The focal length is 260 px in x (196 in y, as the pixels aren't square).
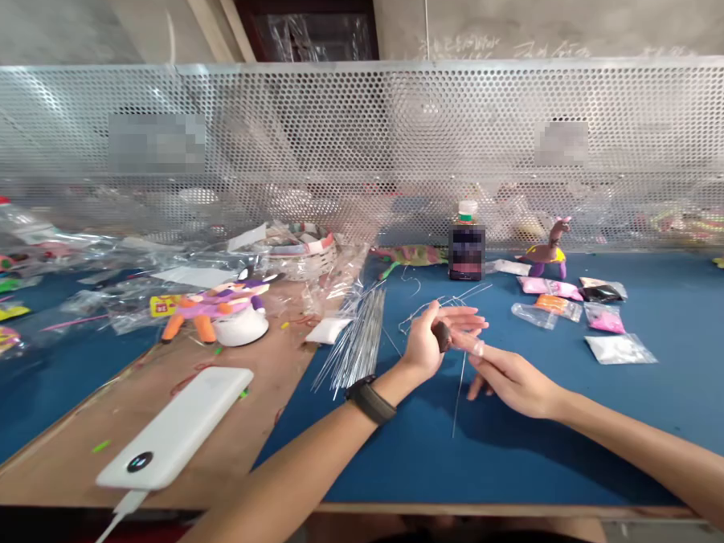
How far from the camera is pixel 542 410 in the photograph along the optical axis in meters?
0.253

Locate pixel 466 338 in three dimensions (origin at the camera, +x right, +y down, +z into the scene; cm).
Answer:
(13.6, 11.8, 32.5)

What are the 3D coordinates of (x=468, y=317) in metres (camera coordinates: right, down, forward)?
(0.151, 0.088, 0.351)

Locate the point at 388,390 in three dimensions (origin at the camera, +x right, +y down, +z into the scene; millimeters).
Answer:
(33, 184, 316)

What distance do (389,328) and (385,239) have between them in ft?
1.239

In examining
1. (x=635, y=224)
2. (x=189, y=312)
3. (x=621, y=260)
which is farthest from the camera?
(x=635, y=224)

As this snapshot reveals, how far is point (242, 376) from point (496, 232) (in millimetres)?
691

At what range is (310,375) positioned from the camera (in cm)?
43.4

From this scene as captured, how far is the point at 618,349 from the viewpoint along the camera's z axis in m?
0.326

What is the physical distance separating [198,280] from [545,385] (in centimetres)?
62.8

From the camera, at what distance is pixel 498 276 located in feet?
1.785

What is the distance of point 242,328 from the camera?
0.501 m

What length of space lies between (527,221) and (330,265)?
1.931ft

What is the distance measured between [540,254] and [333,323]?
463mm

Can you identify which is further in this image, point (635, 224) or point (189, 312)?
point (635, 224)

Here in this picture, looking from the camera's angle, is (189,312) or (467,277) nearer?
(189,312)

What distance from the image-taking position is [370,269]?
66.4cm

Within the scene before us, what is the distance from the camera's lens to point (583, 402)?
24.3 centimetres

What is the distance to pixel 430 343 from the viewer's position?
1.040ft

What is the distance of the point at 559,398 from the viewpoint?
0.249 meters

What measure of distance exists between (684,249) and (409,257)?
76.7 centimetres

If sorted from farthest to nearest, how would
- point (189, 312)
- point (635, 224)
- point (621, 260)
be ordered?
point (635, 224) → point (621, 260) → point (189, 312)
